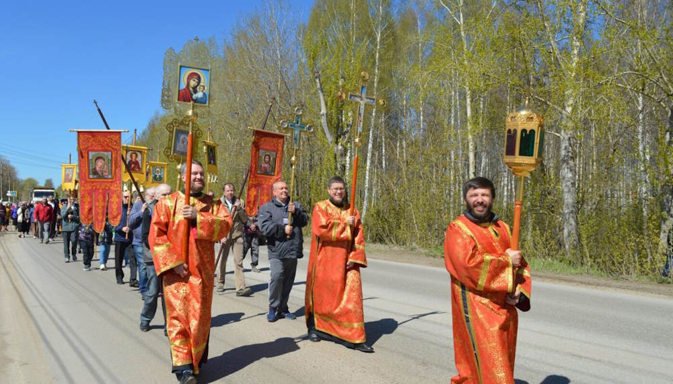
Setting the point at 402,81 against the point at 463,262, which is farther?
the point at 402,81

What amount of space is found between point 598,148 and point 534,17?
15.1ft

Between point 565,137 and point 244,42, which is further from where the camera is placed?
point 244,42

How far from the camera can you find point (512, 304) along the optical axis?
3.56 m

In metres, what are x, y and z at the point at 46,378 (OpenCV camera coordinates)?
(-2.69, 1.73, 5.02)

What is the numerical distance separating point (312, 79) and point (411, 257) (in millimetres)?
10266

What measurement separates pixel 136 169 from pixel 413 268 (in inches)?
295

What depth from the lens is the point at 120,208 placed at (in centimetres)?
919

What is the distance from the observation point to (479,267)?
3443 millimetres

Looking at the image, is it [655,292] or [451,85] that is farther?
[451,85]

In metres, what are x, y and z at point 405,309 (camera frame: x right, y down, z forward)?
(1.06, 1.81, 8.32)

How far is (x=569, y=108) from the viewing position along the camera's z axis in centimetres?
1395

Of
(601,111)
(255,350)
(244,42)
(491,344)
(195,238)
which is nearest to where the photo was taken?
(491,344)

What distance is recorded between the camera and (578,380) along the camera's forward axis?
16.5 ft

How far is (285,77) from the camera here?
29172 mm

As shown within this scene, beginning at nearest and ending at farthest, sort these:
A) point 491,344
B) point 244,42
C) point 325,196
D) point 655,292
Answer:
point 491,344, point 655,292, point 325,196, point 244,42

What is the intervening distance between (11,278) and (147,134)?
2297 inches

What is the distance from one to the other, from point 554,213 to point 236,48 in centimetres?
2153

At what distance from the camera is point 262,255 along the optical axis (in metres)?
17.0

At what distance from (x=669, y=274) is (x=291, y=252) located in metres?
9.55

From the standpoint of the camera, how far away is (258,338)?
6500 millimetres

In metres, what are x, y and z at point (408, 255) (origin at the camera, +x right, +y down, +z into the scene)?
(2.38, 2.12, 17.94)

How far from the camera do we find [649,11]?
56.2 ft
